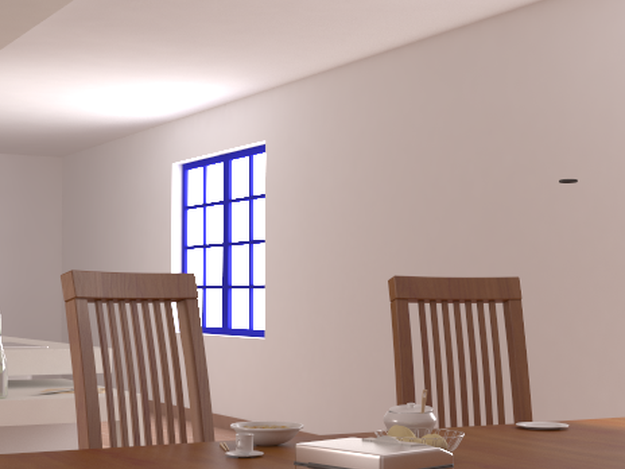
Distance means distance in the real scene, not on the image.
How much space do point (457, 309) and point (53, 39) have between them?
4680mm

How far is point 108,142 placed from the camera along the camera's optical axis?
11510 mm

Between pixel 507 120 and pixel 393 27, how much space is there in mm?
870

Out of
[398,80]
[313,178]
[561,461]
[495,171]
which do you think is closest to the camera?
[561,461]

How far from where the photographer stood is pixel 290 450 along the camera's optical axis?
210 centimetres

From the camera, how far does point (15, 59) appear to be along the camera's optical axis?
24.7ft

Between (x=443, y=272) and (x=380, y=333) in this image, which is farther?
(x=380, y=333)

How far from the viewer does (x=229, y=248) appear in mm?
9375

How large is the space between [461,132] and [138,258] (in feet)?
16.0

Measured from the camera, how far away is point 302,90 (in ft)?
26.9

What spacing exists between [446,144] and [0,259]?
6954 mm

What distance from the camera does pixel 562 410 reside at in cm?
584

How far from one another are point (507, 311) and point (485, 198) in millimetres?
3578

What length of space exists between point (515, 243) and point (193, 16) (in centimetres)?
207

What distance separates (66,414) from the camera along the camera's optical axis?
424cm

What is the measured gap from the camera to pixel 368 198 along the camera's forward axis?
293 inches

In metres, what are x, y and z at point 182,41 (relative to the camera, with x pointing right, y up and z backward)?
(-0.76, 1.12, -6.99)

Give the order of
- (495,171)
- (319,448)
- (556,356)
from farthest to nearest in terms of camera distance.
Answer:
(495,171), (556,356), (319,448)

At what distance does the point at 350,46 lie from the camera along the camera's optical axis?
281 inches

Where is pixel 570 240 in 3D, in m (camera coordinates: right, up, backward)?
(1.25, -0.03, -5.83)

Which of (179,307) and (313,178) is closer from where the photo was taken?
(179,307)

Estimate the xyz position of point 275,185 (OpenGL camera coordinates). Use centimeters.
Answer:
(-26, 35, -850)

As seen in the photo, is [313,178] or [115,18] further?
[313,178]
